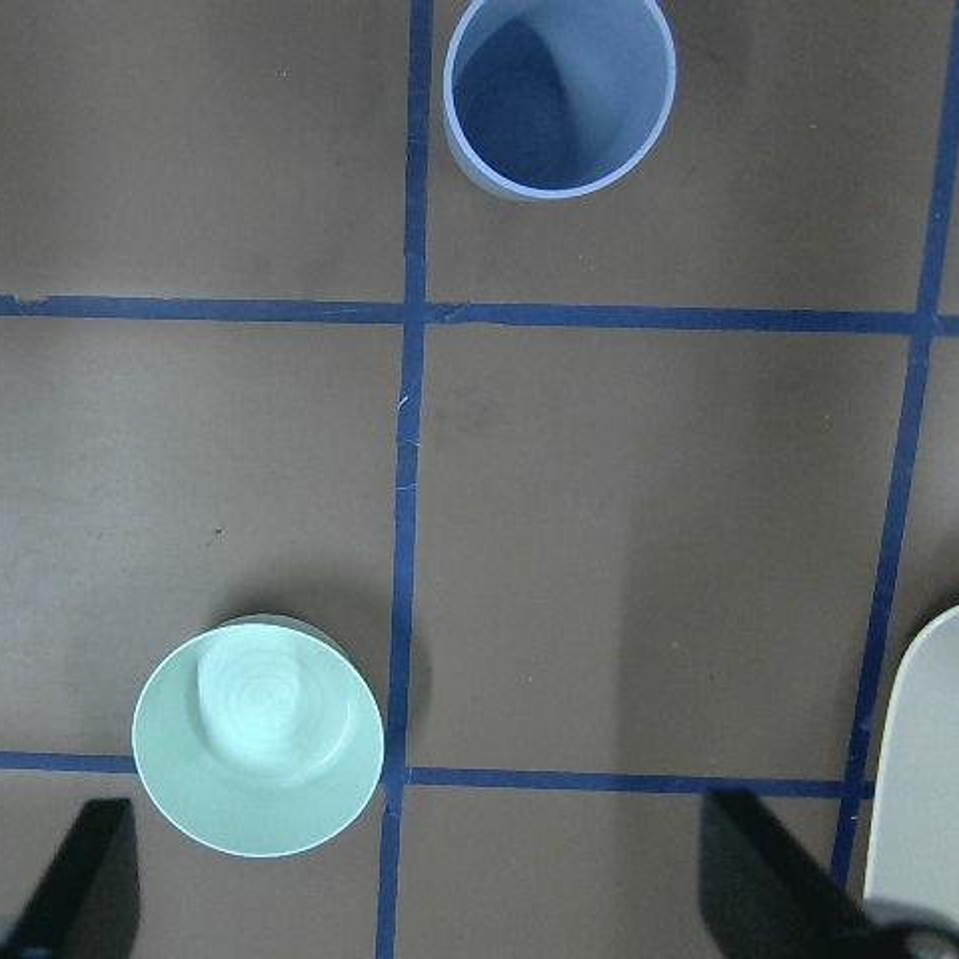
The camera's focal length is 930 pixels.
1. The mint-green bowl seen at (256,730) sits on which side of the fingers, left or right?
left
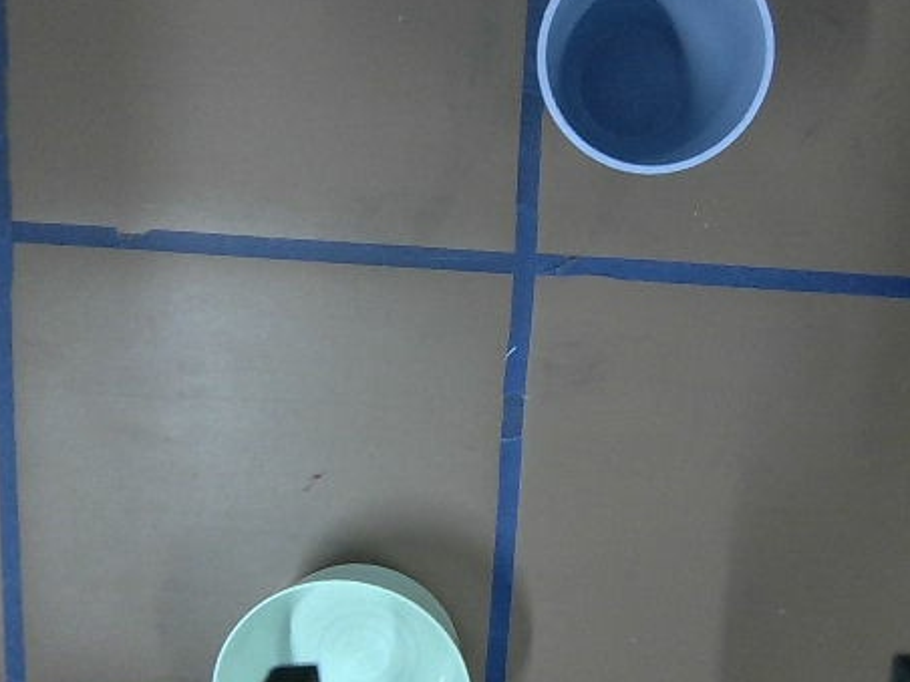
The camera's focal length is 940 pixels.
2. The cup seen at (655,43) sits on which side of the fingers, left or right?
right
